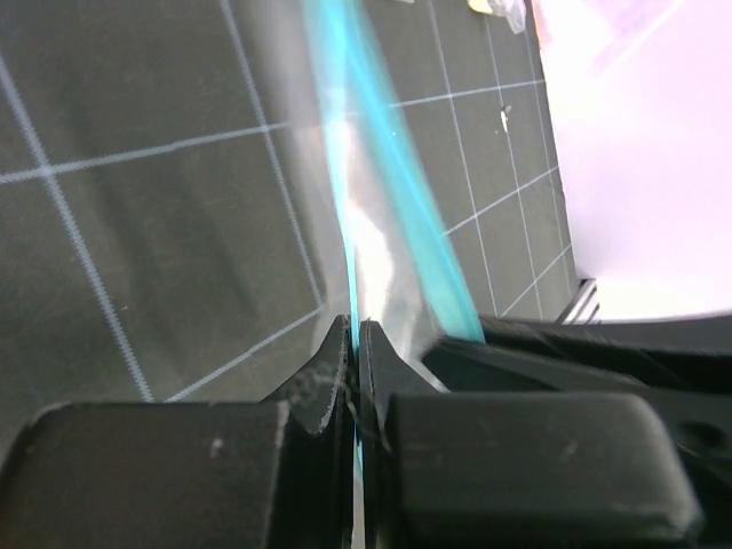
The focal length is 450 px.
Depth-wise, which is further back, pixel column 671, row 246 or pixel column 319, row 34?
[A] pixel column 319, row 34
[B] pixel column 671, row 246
[B]
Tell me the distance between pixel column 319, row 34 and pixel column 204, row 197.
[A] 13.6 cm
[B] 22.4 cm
[A]
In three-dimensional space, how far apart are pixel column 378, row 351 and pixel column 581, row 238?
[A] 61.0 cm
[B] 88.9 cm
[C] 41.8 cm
[A]
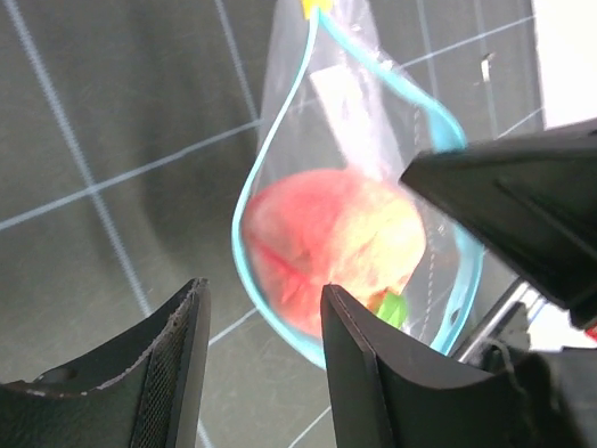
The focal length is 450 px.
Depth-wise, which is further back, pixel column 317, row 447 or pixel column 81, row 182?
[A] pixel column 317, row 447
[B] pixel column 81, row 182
[A]
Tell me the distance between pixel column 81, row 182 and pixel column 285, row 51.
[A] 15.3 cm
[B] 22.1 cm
[A]
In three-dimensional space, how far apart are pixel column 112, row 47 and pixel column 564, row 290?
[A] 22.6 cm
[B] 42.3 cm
[A]
